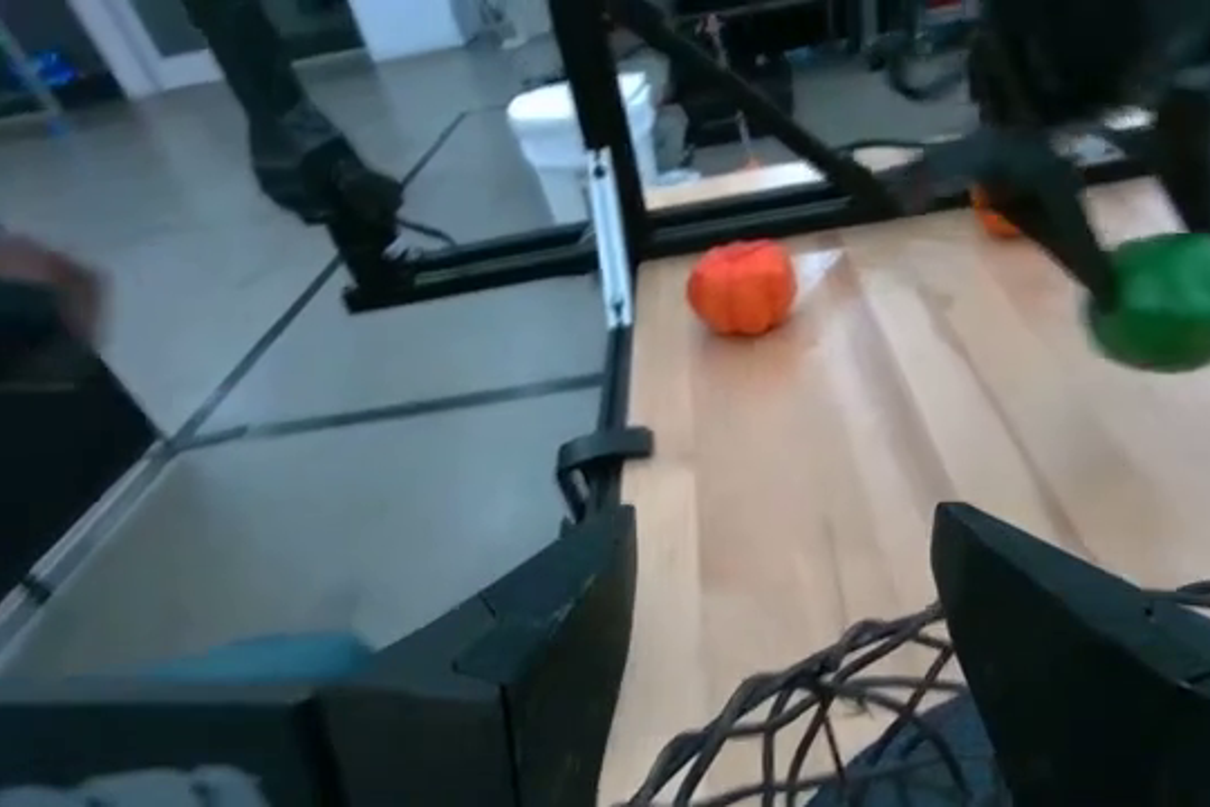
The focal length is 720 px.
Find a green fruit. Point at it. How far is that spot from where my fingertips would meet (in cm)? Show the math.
Where the fingertips would meet: at (783, 531), depth ≈ 10.9 cm
Green fruit: at (1175, 323), depth ≈ 30.4 cm
Ahead = object depth - fingertip depth = 30.4 - 10.9 = 19.5 cm
Right of the fingertips ≈ 18.6 cm
Down from the fingertips ≈ -5.4 cm
Straight-line distance = sqrt(ahead^2 + right^2 + down^2) = sqrt(19.5^2 + 18.6^2 + (-5.4)^2) = 27.5 cm
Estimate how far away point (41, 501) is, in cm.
165.0
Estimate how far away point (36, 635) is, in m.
1.54
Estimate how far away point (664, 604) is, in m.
0.35
